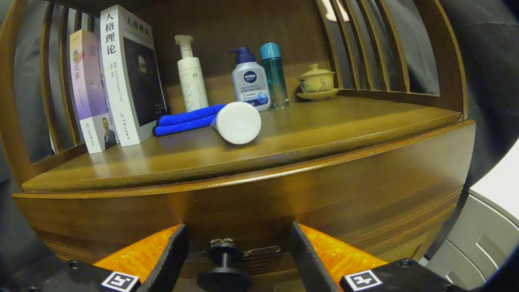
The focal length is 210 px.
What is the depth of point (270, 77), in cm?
36.7
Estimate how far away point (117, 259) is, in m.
0.084
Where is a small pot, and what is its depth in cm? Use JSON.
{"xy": [316, 80], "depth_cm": 36.5}
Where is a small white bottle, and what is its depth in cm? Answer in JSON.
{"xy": [249, 80], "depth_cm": 35.7}
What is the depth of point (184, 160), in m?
0.165
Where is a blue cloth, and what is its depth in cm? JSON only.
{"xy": [202, 123], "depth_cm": 32.2}
